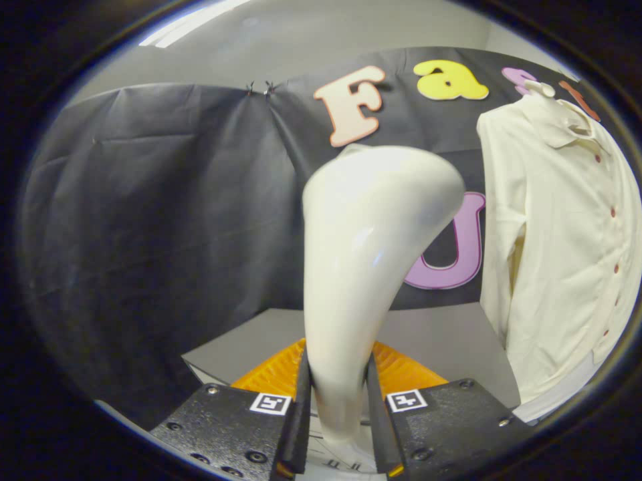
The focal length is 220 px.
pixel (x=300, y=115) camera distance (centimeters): 67.4
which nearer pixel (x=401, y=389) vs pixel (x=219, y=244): pixel (x=401, y=389)
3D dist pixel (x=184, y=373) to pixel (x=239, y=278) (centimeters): 43.6
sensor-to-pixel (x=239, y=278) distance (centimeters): 60.9
